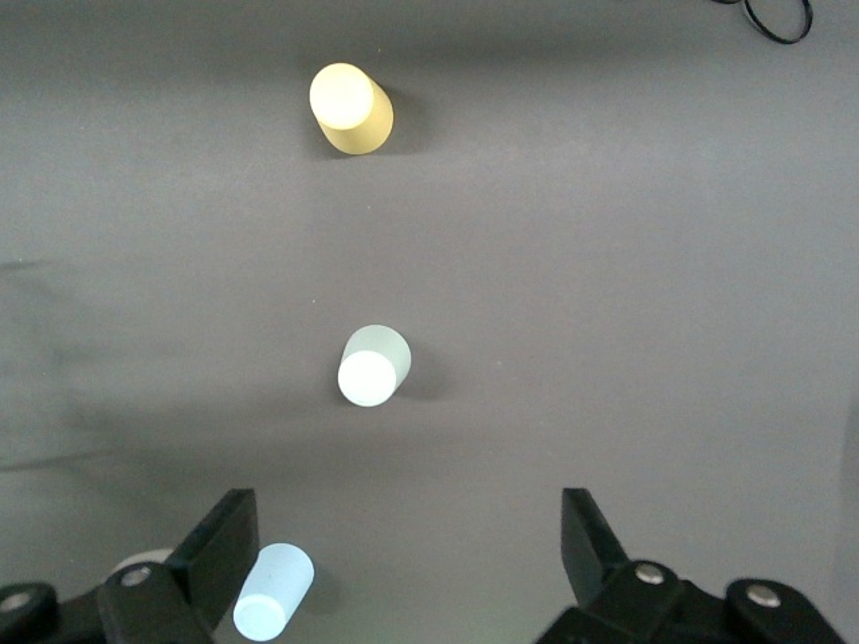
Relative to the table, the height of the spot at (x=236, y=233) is 0.000 m.
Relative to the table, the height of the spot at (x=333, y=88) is 0.087 m.
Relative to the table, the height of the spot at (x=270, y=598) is 0.083 m.
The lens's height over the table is 0.569 m.
